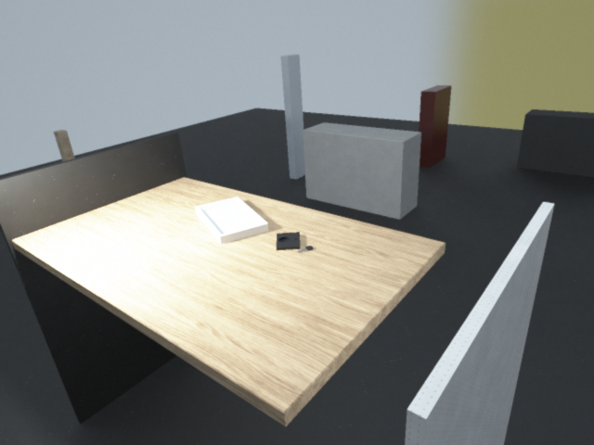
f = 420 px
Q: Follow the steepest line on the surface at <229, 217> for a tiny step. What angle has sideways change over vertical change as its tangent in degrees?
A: 90 degrees
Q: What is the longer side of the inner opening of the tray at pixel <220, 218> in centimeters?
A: 22.1 centimeters
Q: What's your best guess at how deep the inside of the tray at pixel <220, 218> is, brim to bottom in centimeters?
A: 1.5 centimeters
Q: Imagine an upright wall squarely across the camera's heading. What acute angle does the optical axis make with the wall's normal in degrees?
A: 25 degrees
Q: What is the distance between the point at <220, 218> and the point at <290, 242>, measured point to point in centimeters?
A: 27.1 centimeters
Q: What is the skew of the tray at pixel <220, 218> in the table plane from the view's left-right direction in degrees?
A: 63 degrees
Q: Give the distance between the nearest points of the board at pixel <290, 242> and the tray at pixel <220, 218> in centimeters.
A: 4.3 centimeters
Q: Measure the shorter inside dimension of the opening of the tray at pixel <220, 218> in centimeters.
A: 12.1 centimeters
